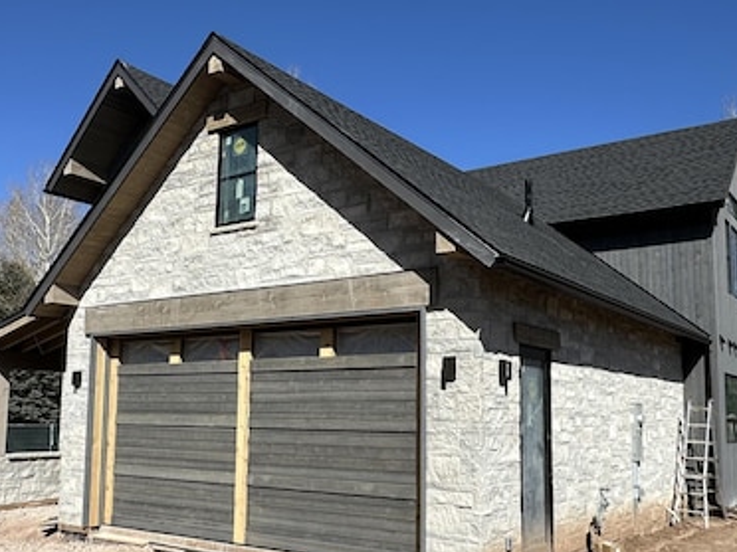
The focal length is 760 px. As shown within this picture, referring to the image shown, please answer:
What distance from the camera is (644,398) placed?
11957mm

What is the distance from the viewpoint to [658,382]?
12.7 m

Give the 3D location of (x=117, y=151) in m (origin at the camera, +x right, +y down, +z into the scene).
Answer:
(-4.88, -2.42, 15.03)

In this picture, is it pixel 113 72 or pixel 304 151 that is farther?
pixel 113 72

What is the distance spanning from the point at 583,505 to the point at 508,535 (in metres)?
2.35

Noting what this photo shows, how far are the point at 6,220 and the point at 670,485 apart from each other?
39.5m

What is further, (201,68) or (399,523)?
(201,68)

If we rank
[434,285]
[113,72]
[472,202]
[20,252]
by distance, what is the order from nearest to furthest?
[434,285], [472,202], [113,72], [20,252]

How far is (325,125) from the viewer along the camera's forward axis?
8.45 meters

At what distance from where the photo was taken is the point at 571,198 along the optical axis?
15.8 metres

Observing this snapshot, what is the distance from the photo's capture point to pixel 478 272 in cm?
776

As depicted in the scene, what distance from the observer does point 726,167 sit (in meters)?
14.7

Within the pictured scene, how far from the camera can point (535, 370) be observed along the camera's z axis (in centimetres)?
889

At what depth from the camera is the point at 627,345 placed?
11489mm

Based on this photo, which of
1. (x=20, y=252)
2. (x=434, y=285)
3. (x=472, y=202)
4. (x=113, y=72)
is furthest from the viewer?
(x=20, y=252)

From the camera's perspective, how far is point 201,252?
10193 millimetres

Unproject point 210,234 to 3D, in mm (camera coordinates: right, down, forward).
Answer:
(-2073, -541, 10103)

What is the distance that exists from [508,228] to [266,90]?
3338 mm

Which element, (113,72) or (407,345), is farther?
(113,72)

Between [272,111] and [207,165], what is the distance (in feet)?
4.32

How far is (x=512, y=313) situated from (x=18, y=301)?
83.5ft

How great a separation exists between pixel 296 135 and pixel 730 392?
10514mm

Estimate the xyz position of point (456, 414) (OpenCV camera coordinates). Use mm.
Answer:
(887, 1399, 7629)
